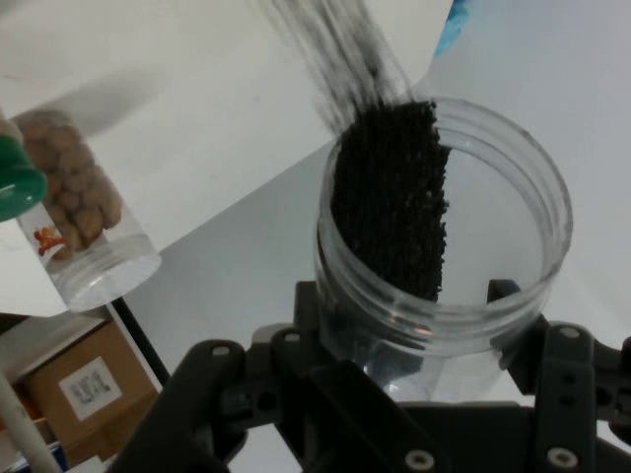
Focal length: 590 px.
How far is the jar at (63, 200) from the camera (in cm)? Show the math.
True span: about 13.1 cm
Edge pixels: (14, 119), (121, 294)
Apparent span = sqrt((121 - 14)^2 + (294 - 119)^2) = 205 px
Depth = focal length * true span / apparent span = 590 * 13.1 / 205 = 37.7 cm
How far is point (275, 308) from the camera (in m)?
1.026
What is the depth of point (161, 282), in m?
1.065
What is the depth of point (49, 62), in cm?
35.5
